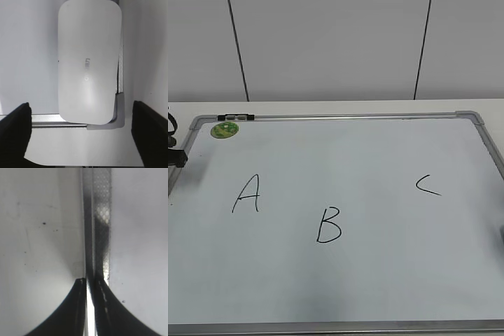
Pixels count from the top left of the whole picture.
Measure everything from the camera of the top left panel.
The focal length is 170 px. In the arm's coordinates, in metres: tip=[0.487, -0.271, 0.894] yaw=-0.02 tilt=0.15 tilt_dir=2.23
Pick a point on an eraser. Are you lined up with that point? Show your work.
Eraser: pixel (89, 59)
Where the gripper would land: (85, 83)
Gap right in the image: about 0.003 m
Gap up in the image: about 0.025 m
Image right, in the arm's axes = (cos(yaw), sin(yaw)) = (cos(-0.02), sin(-0.02)) = (1.000, -0.020)
Image up, in the arm's axes = (-sin(yaw), cos(yaw)) = (0.020, 1.000)
Move = gap right * image right + gap up * image up = 0.003 * (1.000, -0.020) + 0.025 * (0.020, 1.000) = (0.004, 0.025) m
Target = tip + move = (0.487, -0.271) + (0.004, 0.025) = (0.491, -0.246) m
Length of the move = sqrt(0.004^2 + 0.025^2) = 0.025 m
Lined up (within 0.02 m)? 0.025 >= 0.02, so no
